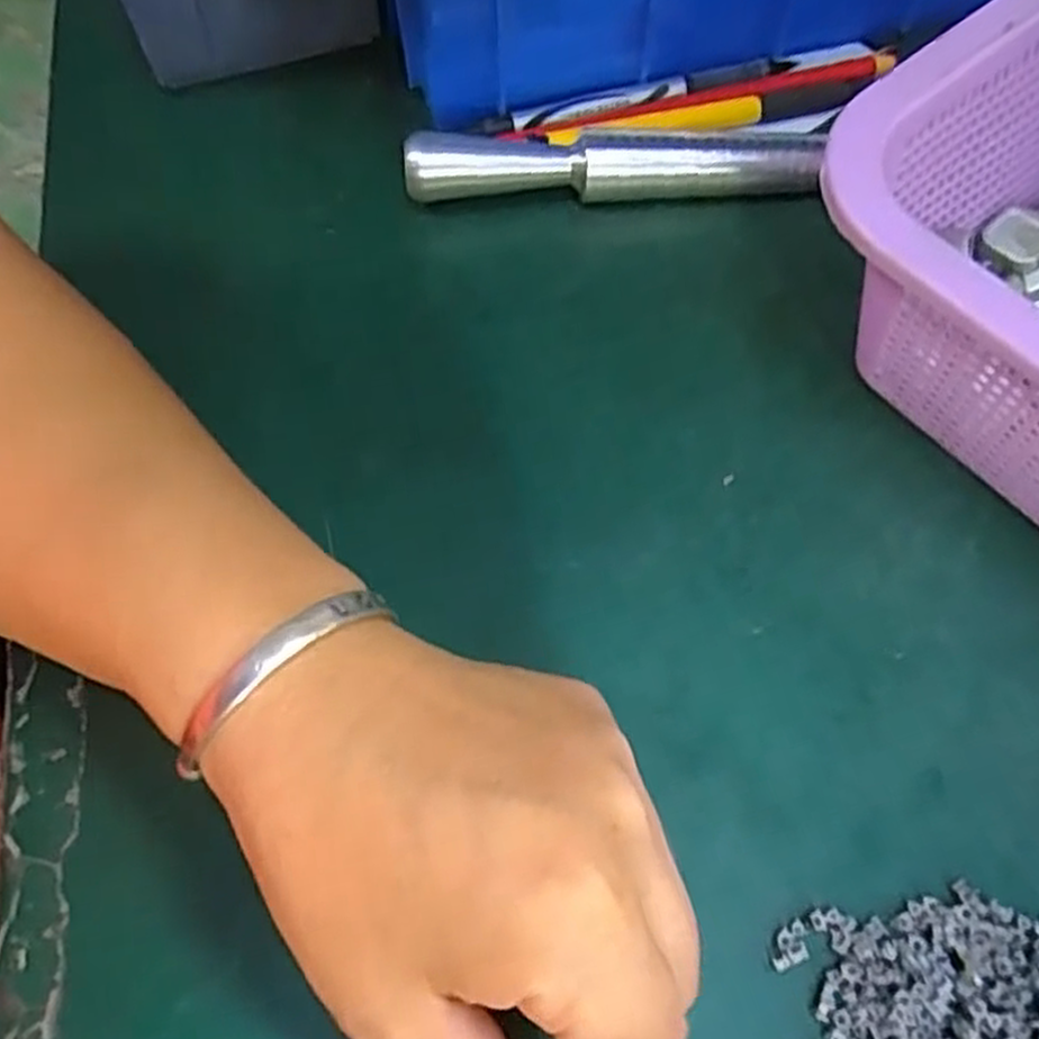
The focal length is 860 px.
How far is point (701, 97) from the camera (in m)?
0.311
